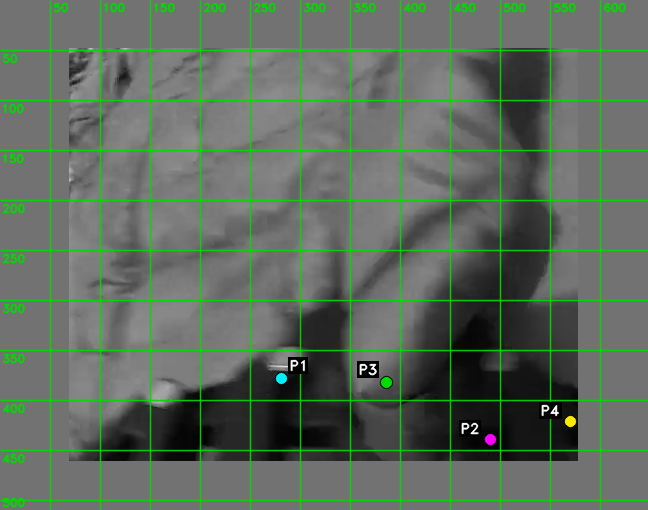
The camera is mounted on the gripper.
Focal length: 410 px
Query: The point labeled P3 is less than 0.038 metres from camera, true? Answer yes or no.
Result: no
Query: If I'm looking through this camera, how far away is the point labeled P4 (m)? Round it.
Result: 0.06
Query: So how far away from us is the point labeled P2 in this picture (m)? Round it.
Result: 0.07
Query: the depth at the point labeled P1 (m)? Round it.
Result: 0.09
